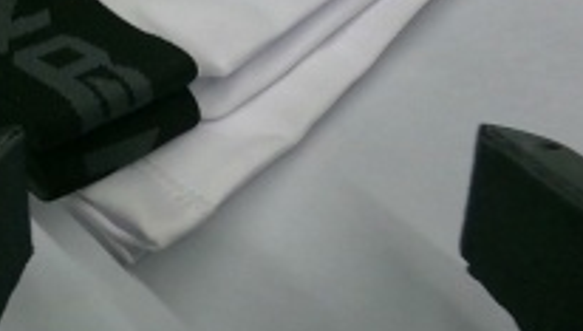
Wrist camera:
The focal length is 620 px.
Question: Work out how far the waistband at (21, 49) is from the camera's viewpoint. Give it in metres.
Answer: roughly 0.109 metres

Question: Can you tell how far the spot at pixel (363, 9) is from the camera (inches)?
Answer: roughly 5.8 inches

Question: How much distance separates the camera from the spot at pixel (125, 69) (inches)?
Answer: roughly 4.4 inches

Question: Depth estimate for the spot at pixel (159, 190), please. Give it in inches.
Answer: roughly 4.7 inches

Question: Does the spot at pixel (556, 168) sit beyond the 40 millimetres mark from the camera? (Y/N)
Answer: Y

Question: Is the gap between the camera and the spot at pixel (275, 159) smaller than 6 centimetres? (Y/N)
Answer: N

